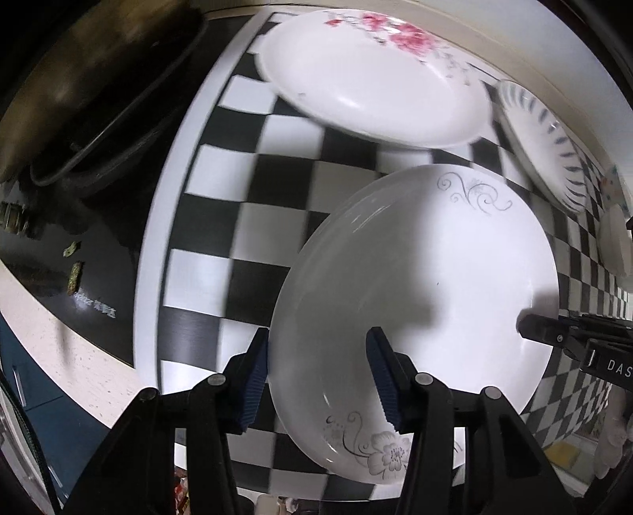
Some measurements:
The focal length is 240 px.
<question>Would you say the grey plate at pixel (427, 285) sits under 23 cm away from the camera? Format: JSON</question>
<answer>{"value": true}</answer>
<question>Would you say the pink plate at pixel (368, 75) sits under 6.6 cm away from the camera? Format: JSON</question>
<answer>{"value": false}</answer>
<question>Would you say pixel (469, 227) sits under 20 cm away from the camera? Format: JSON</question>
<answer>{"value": true}</answer>
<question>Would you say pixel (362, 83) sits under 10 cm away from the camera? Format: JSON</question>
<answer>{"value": false}</answer>
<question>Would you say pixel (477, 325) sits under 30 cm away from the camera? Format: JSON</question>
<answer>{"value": true}</answer>
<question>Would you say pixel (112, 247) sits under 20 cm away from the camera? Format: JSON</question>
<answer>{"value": true}</answer>
